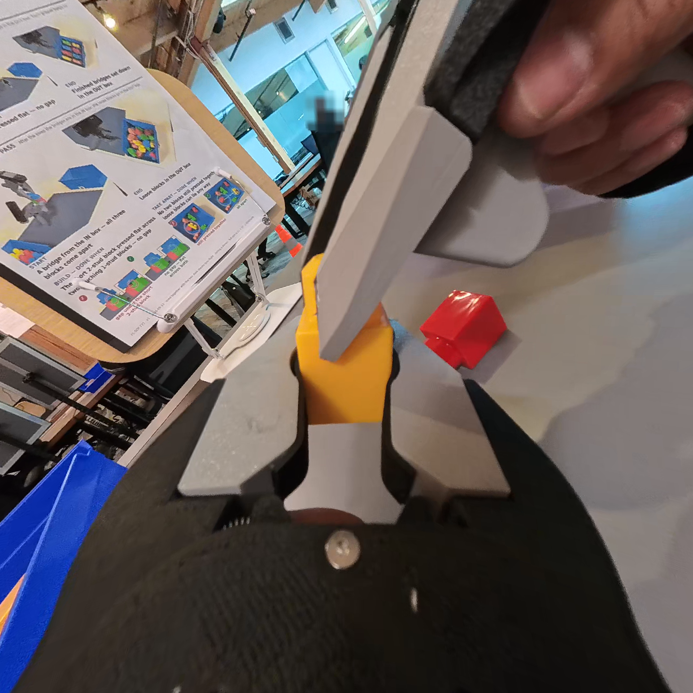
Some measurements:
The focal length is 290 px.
Who is nearer to the camera, point 689,232 or point 574,408? Tell me briefly.

Of point 689,232 and point 574,408, the lower depth value goes to point 574,408.

Straight-line distance, point 689,232 to point 198,154? Tell me briefly.

In the real scene, point 689,232 and point 198,154 are separated by 19.3 inches, point to point.

which one closer to camera, point 149,184 or point 449,202? Tell me briefly.

Of point 149,184 and point 449,202, the shallower in depth is point 449,202.

is the camera less than 10 inches away from point 198,154
Yes or no?

No.

Give me the direct distance from point 149,184 to point 101,352. Tell me briefly.

Point 149,184 and point 101,352 are 8.2 inches apart.

Say the depth of point 690,242. Tell me briefly.

From the viewpoint of this photo, point 690,242 is 6.2 inches away.

Depth estimate for point 101,352, please. Tell me briefly.

Point 101,352 appears at a camera distance of 12.3 inches.

